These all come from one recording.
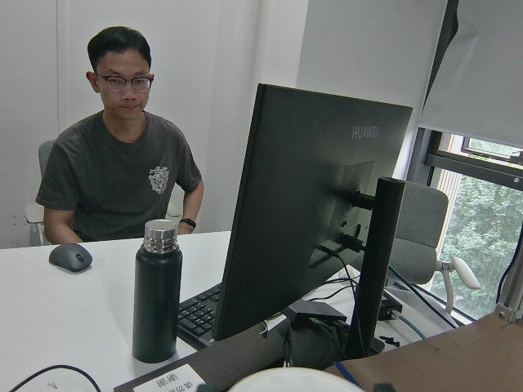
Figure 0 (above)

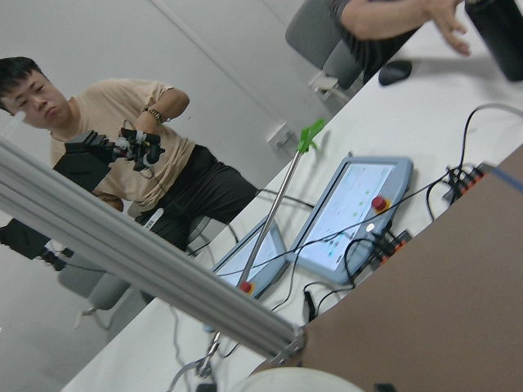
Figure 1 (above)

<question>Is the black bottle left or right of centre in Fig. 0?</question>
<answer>left</answer>
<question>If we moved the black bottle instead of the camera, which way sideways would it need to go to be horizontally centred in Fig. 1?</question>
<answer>left</answer>
